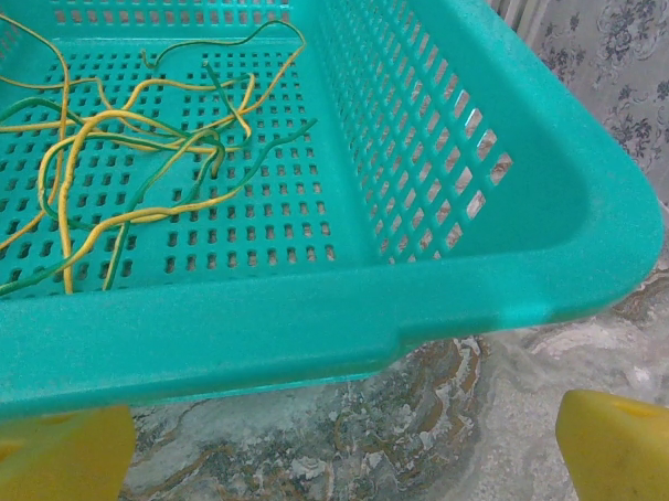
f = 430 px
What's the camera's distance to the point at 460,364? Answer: 172 millimeters, roughly.
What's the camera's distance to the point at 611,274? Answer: 72 millimeters, roughly.
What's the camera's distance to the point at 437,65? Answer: 151 millimeters, roughly.
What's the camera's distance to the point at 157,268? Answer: 191 millimeters, roughly.
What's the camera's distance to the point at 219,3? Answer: 315 millimeters, roughly.
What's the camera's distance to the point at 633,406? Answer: 79 millimeters, roughly.
